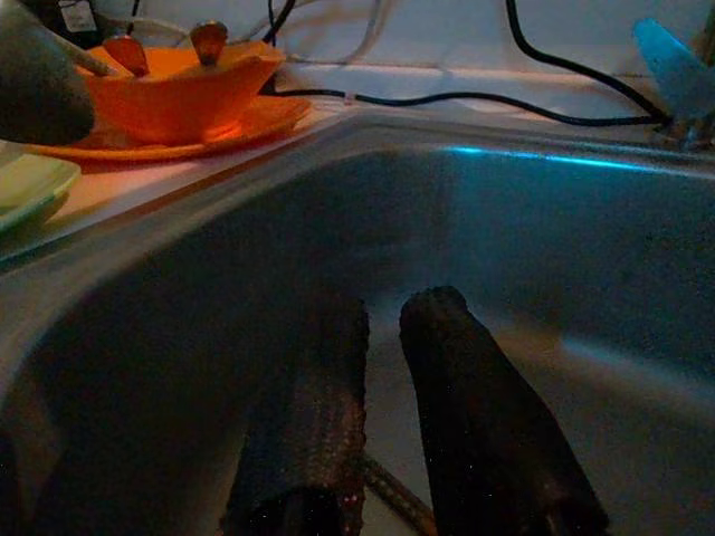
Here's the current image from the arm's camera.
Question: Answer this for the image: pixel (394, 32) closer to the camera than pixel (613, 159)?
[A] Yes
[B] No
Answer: B

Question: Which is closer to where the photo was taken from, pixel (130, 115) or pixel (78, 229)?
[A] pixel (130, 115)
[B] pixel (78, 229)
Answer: B

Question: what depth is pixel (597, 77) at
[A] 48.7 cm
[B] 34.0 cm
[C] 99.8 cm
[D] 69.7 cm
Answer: B

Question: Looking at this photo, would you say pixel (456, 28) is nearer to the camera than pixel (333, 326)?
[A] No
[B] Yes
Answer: A

